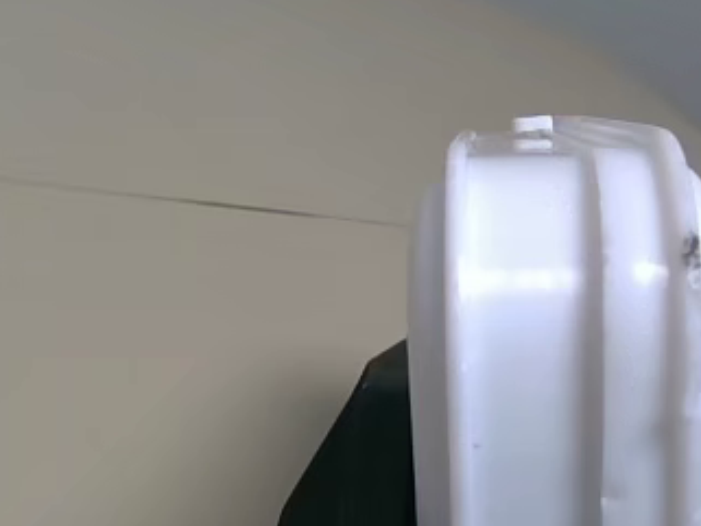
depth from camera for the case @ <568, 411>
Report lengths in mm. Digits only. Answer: 71
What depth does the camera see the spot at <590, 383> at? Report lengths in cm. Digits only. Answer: 7.1
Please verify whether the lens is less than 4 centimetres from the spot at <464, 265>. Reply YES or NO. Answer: NO.
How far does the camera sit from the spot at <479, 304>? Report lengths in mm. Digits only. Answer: 71
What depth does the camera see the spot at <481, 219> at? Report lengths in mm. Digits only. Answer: 73
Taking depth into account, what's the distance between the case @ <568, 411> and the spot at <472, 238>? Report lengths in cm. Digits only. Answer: 1.7
